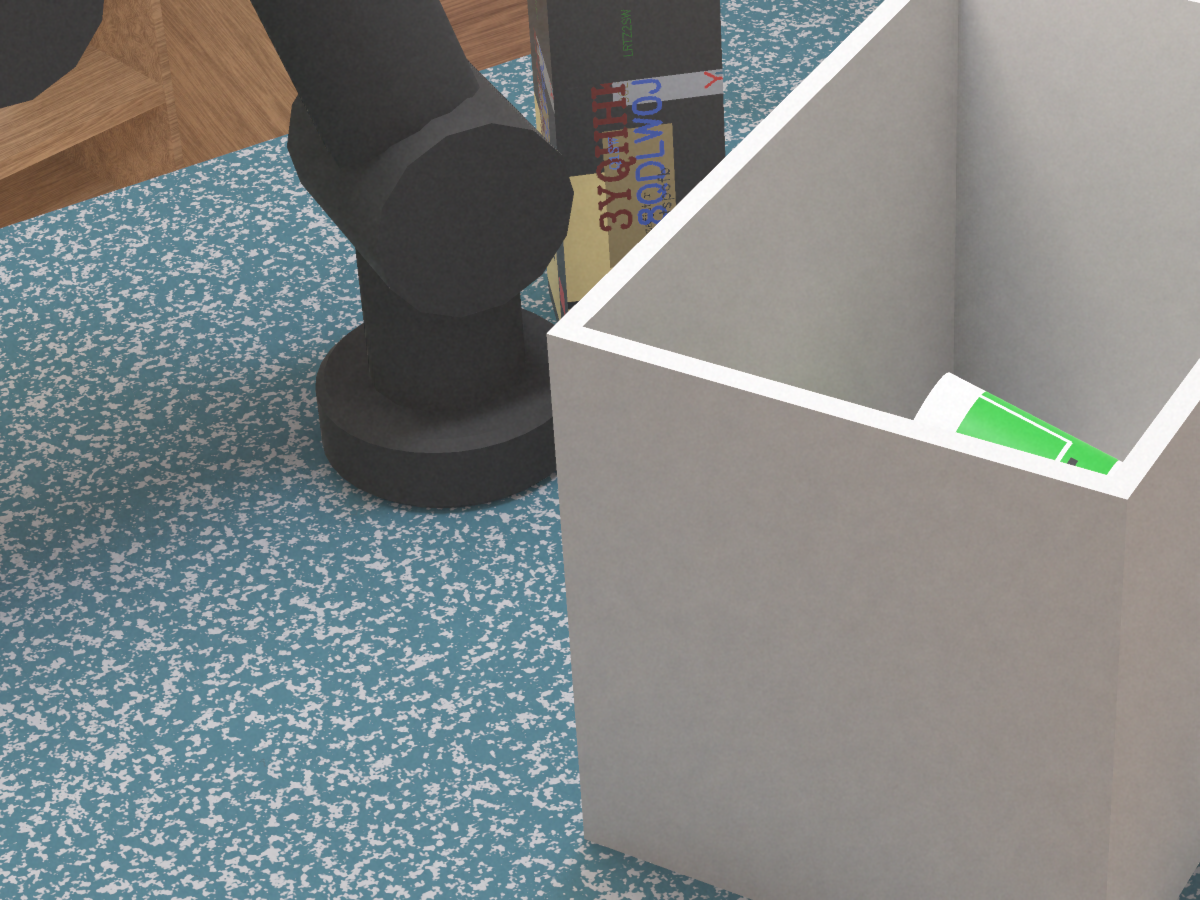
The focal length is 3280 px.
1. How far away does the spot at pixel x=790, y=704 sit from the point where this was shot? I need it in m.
1.089
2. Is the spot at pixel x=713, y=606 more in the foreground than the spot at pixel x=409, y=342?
Yep.
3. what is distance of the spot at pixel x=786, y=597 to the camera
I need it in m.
1.063
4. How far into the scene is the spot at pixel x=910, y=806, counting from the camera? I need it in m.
1.086
